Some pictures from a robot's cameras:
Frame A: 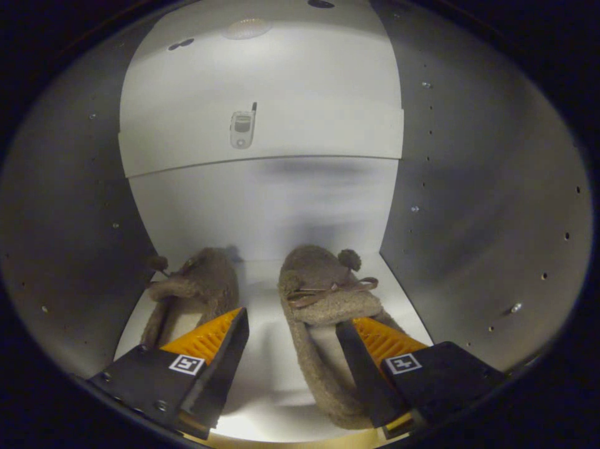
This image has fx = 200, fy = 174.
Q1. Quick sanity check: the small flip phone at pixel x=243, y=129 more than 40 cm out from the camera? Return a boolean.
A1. false

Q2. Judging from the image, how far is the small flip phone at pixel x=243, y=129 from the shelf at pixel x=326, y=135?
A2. approximately 9.2 cm

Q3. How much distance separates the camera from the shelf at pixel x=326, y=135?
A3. approximately 20.8 cm

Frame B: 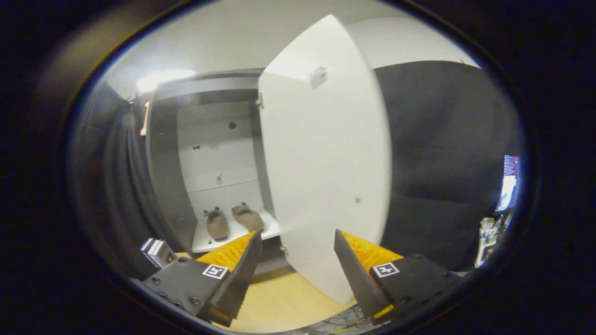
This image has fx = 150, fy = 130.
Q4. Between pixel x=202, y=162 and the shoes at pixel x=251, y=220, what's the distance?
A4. approximately 39.0 cm

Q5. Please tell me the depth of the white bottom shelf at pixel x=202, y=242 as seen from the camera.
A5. approximately 42.4 cm

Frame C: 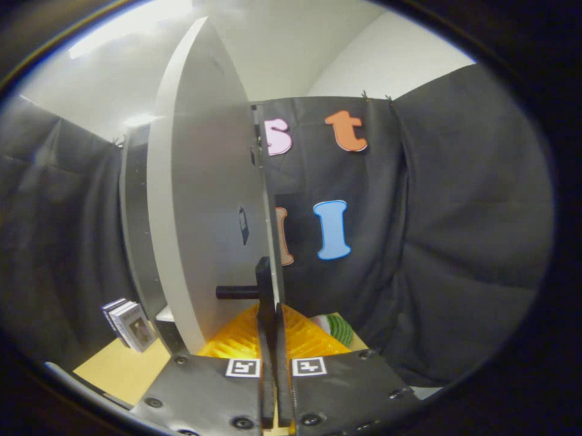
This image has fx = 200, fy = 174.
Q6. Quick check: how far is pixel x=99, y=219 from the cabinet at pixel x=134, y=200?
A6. approximately 65.6 cm

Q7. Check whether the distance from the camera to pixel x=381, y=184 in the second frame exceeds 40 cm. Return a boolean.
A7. false

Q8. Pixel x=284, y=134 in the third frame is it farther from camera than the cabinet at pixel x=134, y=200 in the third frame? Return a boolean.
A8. true

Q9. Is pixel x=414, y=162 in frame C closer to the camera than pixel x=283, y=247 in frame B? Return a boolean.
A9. false

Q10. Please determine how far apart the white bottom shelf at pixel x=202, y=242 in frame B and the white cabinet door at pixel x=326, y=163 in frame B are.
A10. approximately 54.5 cm

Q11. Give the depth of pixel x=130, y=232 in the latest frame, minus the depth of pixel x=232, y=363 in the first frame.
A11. 29.3 cm

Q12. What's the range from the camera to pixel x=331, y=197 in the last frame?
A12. approximately 96.3 cm

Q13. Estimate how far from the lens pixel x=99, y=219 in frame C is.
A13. approximately 68.8 cm

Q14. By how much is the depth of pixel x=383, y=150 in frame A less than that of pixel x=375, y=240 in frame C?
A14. 74.3 cm

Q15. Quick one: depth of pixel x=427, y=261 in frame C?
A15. approximately 82.4 cm

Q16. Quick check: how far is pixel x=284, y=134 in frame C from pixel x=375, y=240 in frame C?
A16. approximately 77.5 cm

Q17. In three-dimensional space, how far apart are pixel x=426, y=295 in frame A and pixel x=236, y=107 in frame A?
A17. approximately 31.5 cm

